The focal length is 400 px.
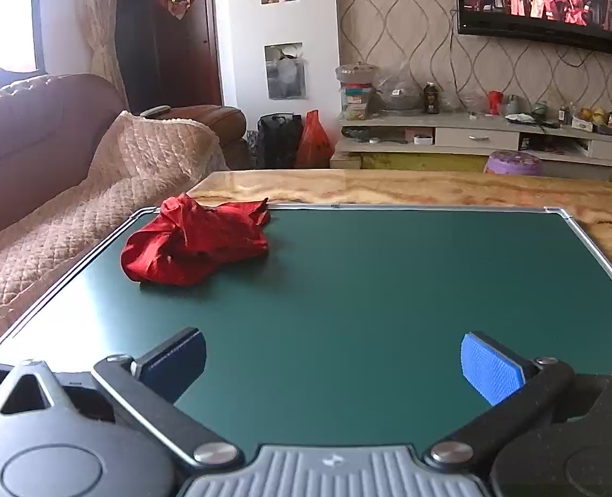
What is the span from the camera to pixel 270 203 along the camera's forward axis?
0.765 meters

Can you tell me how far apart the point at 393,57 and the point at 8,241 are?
2189 millimetres

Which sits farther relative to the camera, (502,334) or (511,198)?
(511,198)

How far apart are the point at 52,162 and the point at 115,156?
288 millimetres

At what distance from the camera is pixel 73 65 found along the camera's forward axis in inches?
84.22

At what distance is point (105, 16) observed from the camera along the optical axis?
220.6 cm

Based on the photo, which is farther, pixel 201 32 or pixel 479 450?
pixel 201 32

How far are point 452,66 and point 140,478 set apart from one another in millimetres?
2516

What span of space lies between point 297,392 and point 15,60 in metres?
2.481

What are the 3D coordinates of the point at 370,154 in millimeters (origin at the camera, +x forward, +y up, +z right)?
(2206, 530, 362)

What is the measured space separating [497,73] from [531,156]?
2.356 ft

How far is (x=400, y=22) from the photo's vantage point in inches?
81.41

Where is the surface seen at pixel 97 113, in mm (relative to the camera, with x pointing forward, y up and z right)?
(1681, 642, -1021)

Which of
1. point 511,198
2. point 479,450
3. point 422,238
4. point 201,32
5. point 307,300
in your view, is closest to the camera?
point 479,450

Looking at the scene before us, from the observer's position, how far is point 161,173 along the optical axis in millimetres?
1437

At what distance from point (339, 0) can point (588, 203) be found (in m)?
2.012

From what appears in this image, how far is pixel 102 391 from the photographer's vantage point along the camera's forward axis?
0.079 meters

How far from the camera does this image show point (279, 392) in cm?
36.6

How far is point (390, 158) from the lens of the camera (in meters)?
2.180

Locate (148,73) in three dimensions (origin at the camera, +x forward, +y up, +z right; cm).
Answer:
(276.5, 135.6, -126.0)

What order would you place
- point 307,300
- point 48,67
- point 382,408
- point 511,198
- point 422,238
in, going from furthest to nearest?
point 48,67 → point 511,198 → point 422,238 → point 307,300 → point 382,408

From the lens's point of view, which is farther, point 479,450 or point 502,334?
point 502,334

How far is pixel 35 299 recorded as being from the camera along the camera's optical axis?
806 mm
